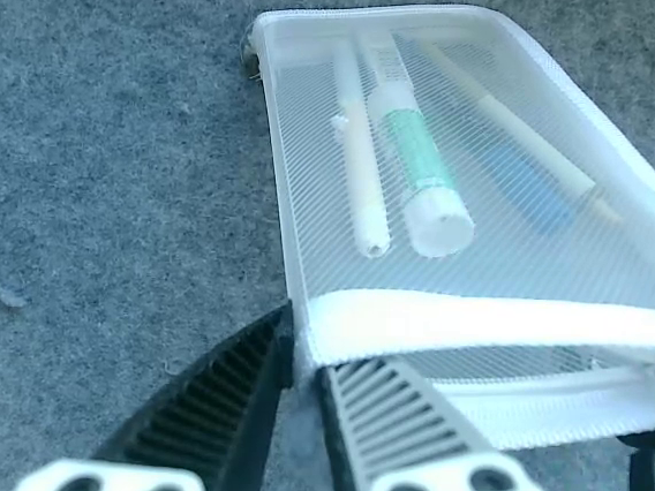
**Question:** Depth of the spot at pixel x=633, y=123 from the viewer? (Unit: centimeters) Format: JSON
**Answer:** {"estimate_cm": 26.4}

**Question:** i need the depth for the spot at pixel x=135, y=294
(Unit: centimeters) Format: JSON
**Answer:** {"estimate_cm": 26.5}

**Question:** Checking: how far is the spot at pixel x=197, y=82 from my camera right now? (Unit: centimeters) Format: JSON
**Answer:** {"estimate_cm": 27.5}

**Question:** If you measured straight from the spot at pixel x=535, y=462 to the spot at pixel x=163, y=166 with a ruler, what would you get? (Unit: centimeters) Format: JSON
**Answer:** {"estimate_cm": 23.5}

